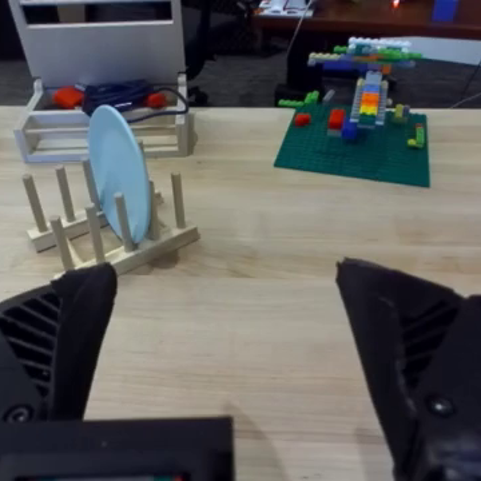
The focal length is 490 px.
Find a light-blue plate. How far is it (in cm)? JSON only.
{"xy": [118, 165], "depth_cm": 39.7}
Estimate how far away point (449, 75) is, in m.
2.739
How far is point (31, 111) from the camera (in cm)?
55.0
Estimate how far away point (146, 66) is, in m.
0.579
